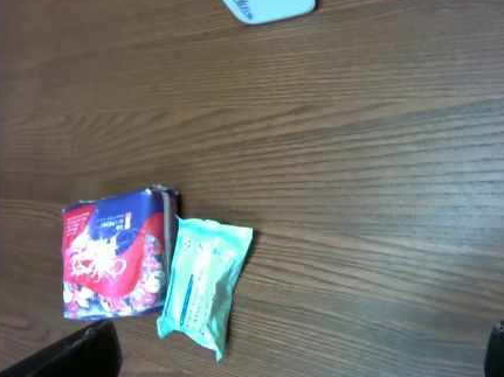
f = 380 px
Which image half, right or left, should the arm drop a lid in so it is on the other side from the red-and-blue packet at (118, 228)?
right
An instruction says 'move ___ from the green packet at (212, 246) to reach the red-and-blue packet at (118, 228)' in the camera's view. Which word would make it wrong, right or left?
right
